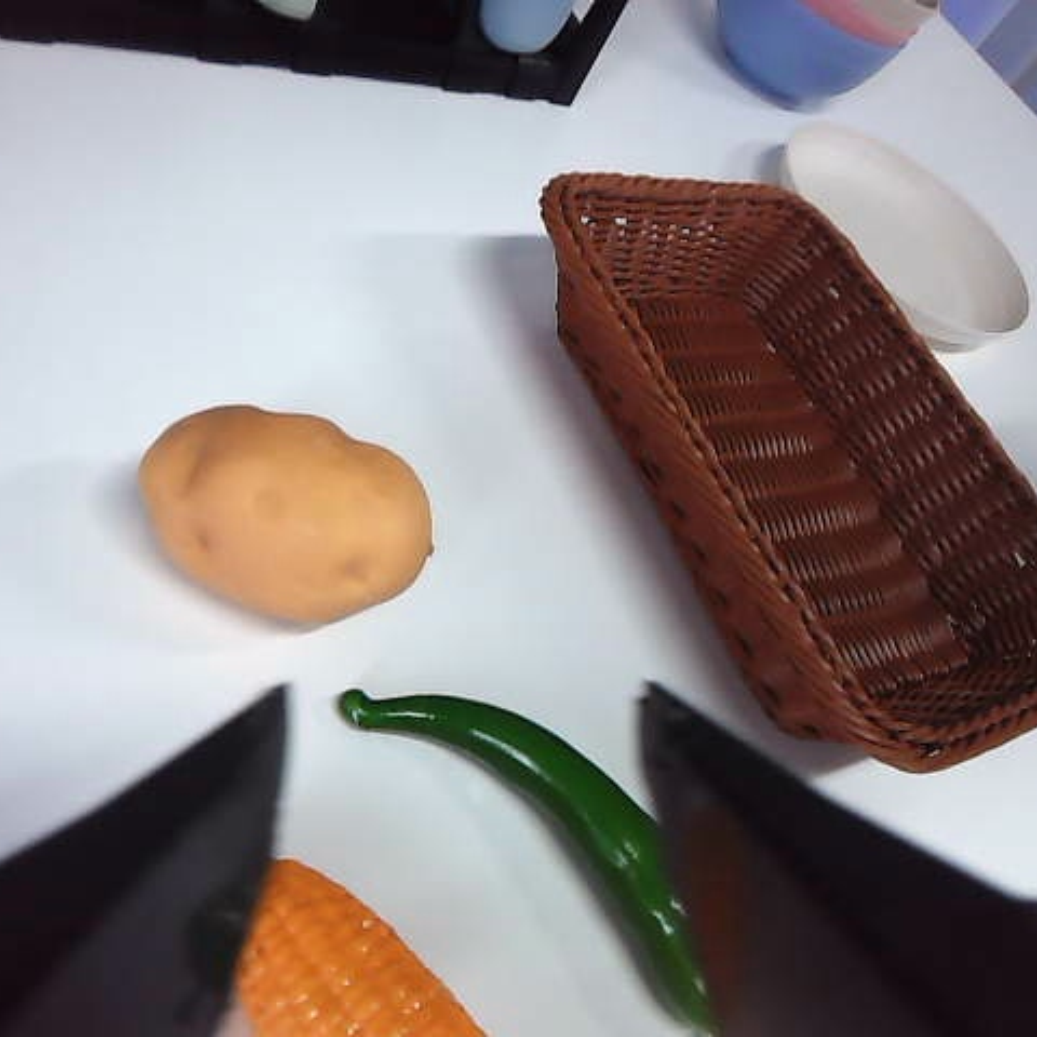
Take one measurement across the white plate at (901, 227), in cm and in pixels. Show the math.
Real span ≈ 20.0 cm
Edge pixels: (805, 127), (1006, 332)
Span in pixels = √((1006 - 805)² + (332 - 127)²) = 287 px
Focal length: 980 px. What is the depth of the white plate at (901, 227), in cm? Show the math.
Distance from the camera = focal length · real span / span in pixels = 980 · 20.0 / 287 = 68.3 cm
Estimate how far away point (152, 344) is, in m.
0.39
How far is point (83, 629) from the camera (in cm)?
31.4
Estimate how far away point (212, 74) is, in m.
0.49
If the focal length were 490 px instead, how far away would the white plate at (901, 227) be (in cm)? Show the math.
Distance from the camera = focal length · real span / span in pixels = 490 · 20.0 / 287 = 34.1 cm
